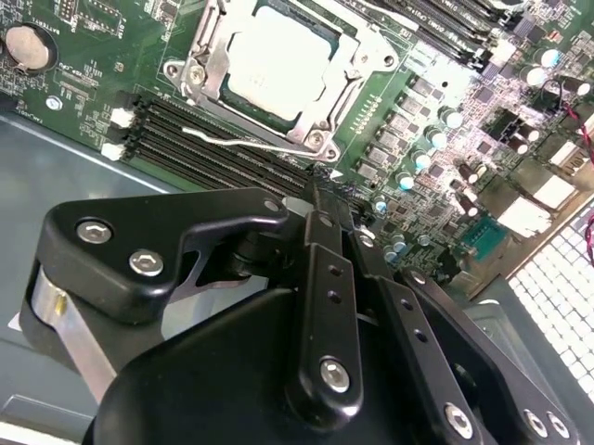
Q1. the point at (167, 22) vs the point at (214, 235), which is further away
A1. The point at (167, 22).

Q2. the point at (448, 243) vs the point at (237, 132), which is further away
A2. The point at (448, 243).

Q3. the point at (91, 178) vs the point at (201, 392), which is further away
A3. The point at (91, 178).

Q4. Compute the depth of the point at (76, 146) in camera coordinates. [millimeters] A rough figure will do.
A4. Approx. 207 millimetres.

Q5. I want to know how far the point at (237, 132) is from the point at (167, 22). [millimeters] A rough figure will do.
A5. Approx. 61 millimetres.

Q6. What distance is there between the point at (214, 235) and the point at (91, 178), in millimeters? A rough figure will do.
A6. Approx. 135 millimetres.

